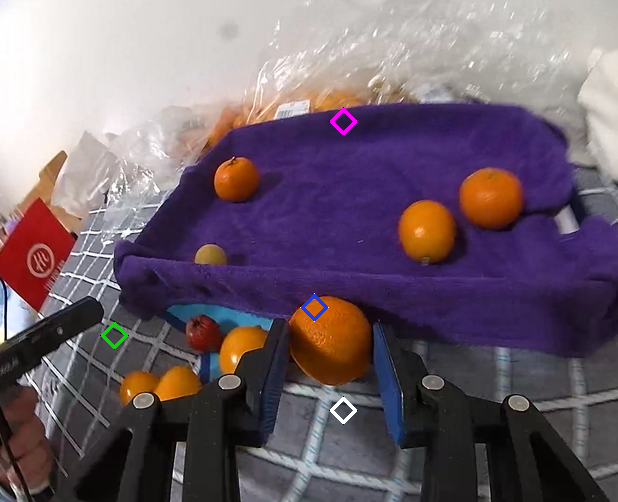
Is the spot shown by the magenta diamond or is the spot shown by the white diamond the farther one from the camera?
The spot shown by the magenta diamond, by depth.

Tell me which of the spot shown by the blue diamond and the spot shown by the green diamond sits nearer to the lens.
the spot shown by the blue diamond

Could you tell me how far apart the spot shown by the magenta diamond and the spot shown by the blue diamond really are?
Somewhere around 8.5 inches.

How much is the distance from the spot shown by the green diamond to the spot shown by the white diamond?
Close to 7.9 inches.

